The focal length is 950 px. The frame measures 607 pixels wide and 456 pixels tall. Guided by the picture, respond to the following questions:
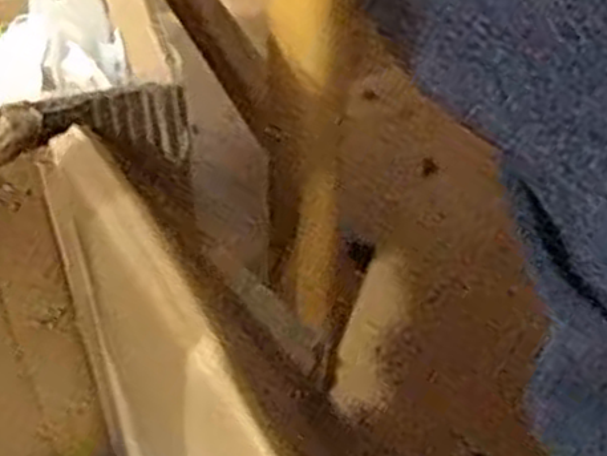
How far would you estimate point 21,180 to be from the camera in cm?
34.8

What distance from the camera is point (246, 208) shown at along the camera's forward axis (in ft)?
1.79

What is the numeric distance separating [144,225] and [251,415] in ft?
0.26

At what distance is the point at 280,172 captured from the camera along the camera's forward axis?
0.55m

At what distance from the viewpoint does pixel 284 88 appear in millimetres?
555

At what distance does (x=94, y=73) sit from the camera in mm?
586

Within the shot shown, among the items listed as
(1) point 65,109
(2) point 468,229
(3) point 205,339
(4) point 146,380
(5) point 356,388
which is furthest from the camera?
(2) point 468,229

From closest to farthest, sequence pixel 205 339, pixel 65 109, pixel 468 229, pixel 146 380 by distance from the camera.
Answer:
pixel 205 339, pixel 65 109, pixel 146 380, pixel 468 229

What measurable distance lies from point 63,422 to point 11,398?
0.04 metres

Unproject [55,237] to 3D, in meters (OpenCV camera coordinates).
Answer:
(-0.099, 0.003, 0.370)

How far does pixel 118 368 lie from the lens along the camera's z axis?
42.5 centimetres

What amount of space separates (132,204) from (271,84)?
0.815 feet

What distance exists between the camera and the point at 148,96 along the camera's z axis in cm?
36.4

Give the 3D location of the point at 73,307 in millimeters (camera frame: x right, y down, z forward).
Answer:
(-101, 35, 409)

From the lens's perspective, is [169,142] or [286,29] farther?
[286,29]

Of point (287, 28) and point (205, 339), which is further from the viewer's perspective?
point (287, 28)

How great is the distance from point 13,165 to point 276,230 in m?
0.23

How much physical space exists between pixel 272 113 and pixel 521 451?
258 mm

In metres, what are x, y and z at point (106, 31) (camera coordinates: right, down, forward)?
(-0.139, -0.138, 0.668)

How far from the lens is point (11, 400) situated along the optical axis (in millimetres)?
458

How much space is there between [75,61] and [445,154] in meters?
0.29

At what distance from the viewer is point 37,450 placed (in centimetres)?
48.8

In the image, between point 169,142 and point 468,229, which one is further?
point 468,229
